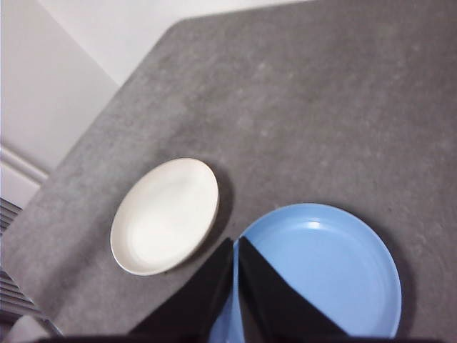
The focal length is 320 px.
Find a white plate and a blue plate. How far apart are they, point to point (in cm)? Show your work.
White plate: at (164, 218), depth ≈ 52.8 cm
Blue plate: at (327, 254), depth ≈ 37.6 cm
Difference across the image ≈ 22.3 cm
Depth difference = 52.8 - 37.6 = 15.2 cm
Distance = √(difference across the image² + depth difference²) = √(22.3² + 15.2²) = 27.0 cm
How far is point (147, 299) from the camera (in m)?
0.46
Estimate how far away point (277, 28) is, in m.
0.70
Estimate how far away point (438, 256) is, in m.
0.33
